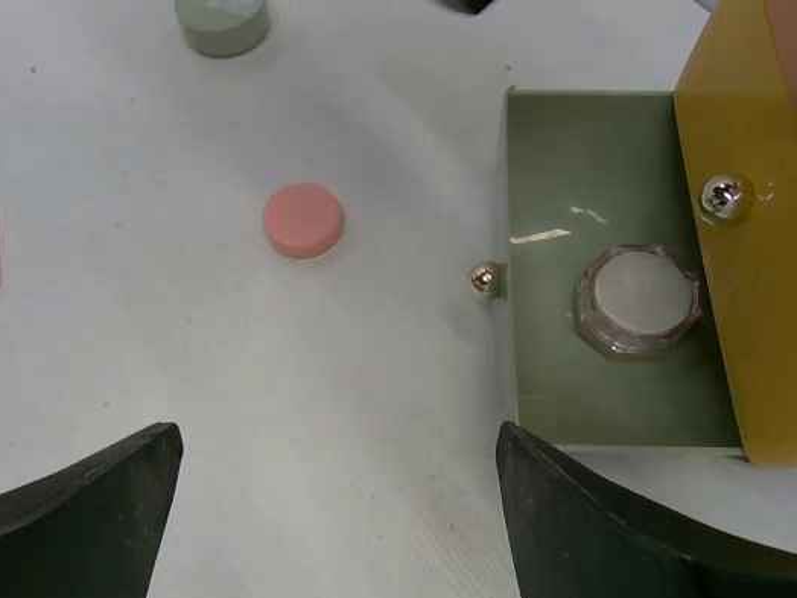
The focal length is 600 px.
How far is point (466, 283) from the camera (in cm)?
40.7
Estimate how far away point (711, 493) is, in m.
0.344
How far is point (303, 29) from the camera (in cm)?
51.1
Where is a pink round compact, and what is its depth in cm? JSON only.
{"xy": [303, 213], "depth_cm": 41.9}
